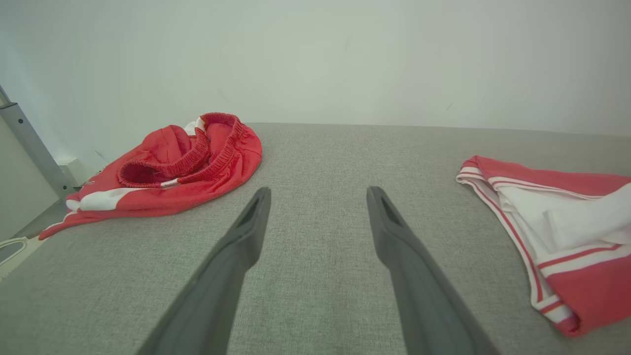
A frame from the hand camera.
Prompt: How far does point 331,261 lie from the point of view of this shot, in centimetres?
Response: roughly 21.0 cm

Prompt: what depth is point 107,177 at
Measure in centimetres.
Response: roughly 27.1 cm

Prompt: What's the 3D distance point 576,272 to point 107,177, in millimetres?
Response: roughly 460 mm

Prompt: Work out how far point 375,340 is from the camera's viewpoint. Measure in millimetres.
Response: roughly 165 mm

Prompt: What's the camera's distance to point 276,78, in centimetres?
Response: roughly 59.2 cm

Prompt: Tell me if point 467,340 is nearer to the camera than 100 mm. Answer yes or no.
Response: yes

